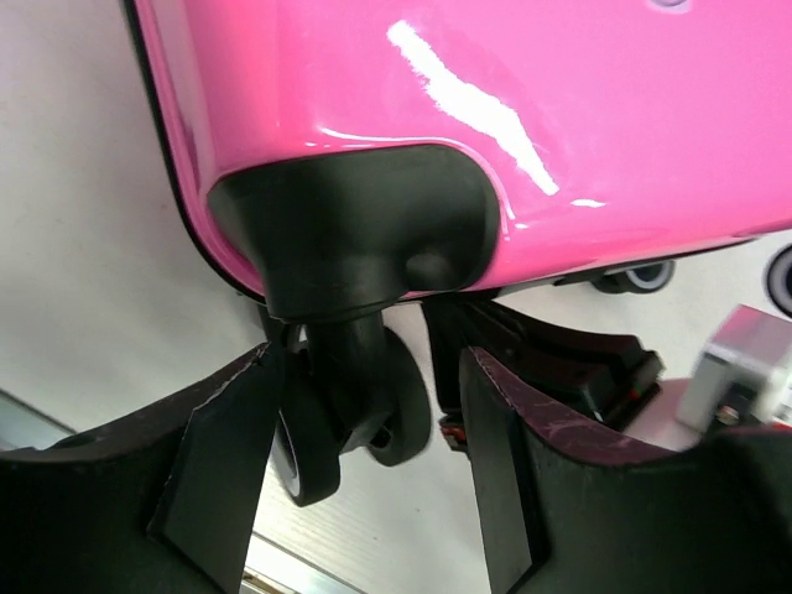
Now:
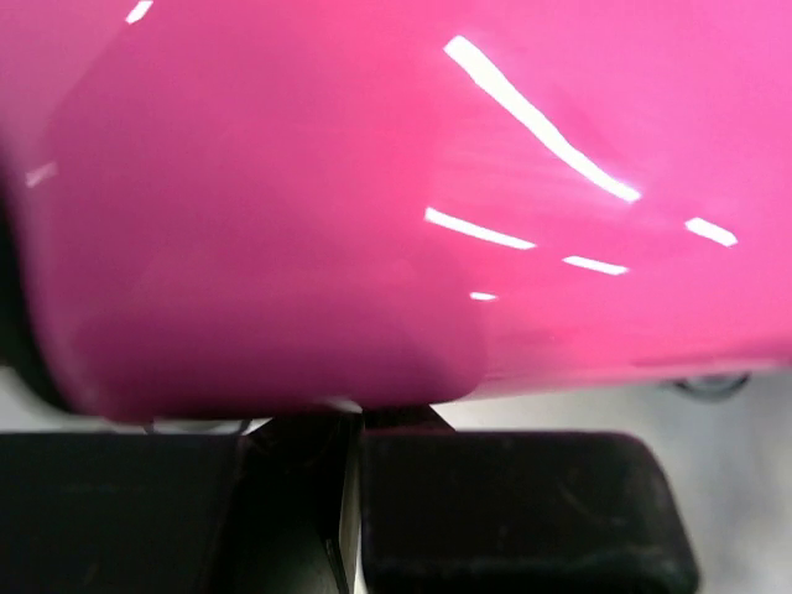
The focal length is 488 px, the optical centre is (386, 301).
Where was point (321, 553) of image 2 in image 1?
on the gripper
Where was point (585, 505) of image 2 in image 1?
on the gripper
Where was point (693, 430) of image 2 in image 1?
hidden
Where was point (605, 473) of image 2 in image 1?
on the gripper
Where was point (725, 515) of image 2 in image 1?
hidden
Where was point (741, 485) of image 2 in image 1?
hidden
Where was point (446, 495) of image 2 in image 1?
on the gripper
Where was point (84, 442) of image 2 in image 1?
on the gripper
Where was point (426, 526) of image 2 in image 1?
on the gripper
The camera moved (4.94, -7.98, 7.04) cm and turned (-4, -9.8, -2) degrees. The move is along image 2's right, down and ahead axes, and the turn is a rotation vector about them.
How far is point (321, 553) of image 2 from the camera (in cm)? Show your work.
In image 1: it moves with the camera, so can't triangulate
Depth by eye ≈ 6.7 cm
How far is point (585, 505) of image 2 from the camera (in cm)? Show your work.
In image 1: it moves with the camera, so can't triangulate
Depth by eye ≈ 3.1 cm
